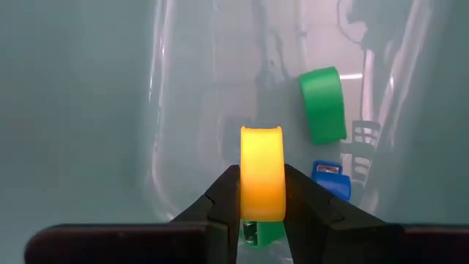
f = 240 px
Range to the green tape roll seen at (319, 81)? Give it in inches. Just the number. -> 4.5
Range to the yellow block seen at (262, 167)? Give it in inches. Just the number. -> 3.7
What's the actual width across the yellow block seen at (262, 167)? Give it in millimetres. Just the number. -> 17
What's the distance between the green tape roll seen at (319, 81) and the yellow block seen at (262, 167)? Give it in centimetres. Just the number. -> 5.2
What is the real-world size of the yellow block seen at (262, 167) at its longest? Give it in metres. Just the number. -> 0.037
